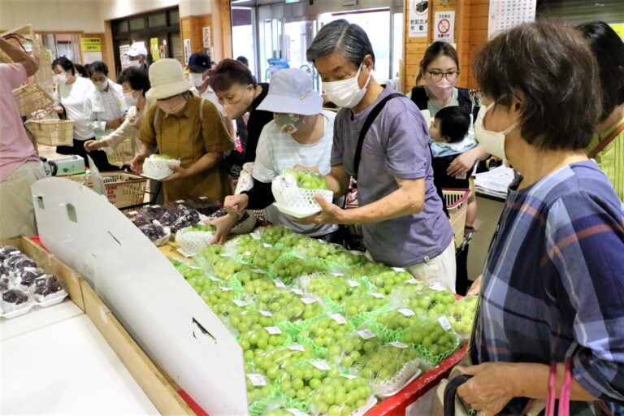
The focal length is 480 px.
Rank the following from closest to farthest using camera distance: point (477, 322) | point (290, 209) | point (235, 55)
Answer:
point (477, 322), point (290, 209), point (235, 55)

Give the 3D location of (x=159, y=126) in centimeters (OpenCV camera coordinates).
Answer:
(-95, -51, 299)

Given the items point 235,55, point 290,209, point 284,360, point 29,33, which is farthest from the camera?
point 235,55

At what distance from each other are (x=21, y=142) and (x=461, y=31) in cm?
422

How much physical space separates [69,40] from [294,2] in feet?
26.7

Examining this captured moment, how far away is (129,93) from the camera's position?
4.27 meters

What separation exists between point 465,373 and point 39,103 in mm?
3585

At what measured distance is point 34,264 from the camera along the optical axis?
192 centimetres

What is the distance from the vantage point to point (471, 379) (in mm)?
974

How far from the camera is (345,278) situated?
1.74 metres

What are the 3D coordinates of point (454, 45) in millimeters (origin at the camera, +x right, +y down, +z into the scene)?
(1517, -1725, 5133)

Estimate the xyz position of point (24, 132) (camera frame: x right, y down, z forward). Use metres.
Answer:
(-1.66, -0.44, 2.79)

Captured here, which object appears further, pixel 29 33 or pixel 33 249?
pixel 29 33

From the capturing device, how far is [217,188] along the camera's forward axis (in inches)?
120

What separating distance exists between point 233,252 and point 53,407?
947mm

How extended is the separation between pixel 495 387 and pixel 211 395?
22.7 inches

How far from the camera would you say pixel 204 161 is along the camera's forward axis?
289 centimetres

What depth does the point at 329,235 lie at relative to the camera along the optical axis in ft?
7.72

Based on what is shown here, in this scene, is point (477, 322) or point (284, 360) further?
point (284, 360)

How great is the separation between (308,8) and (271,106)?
7.27 meters

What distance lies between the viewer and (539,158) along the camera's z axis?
35.1 inches

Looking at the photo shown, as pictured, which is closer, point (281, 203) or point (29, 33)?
point (281, 203)

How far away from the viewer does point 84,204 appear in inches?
60.0
